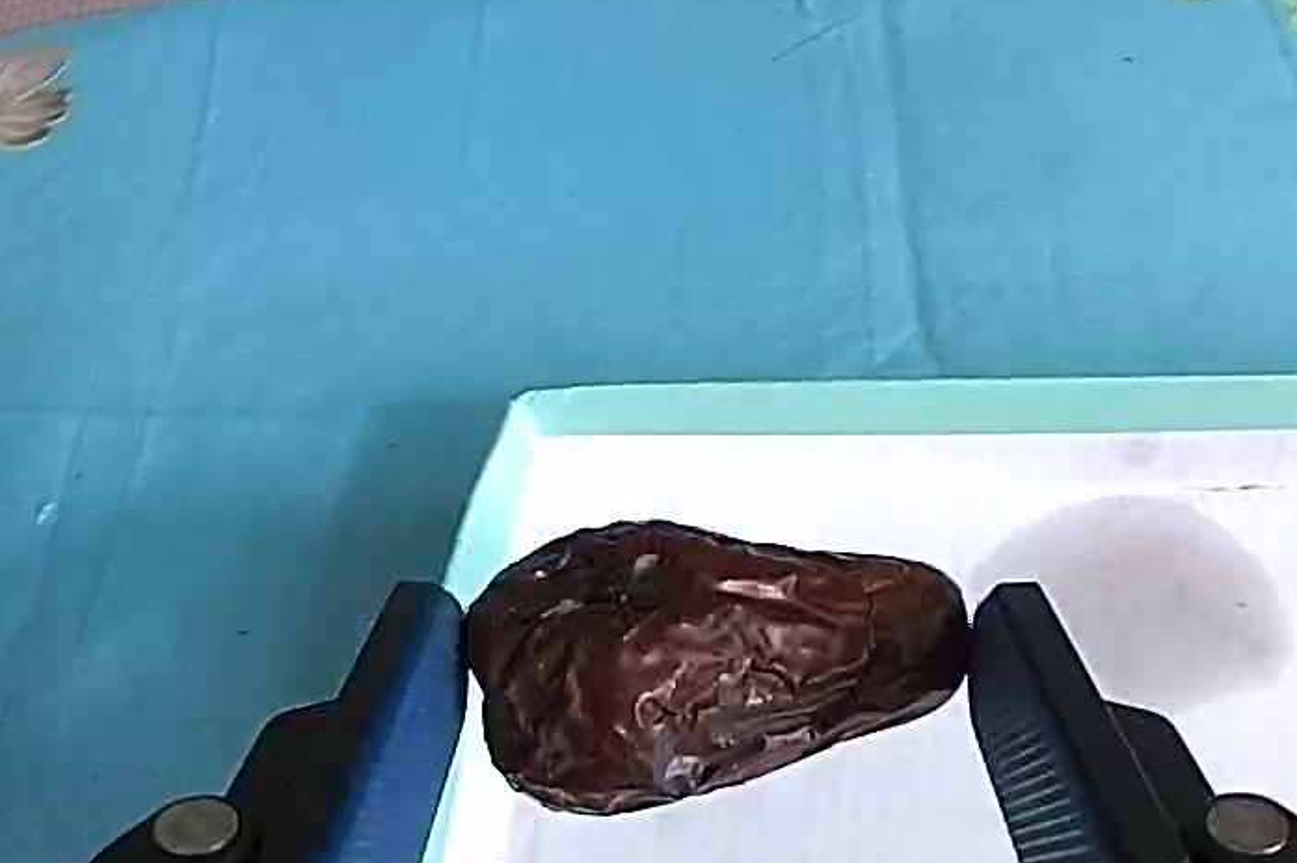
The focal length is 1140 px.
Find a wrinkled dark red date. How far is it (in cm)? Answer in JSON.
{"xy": [644, 661], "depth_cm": 11.2}
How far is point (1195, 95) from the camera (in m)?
0.281
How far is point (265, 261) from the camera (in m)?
0.288
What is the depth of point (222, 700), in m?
0.211
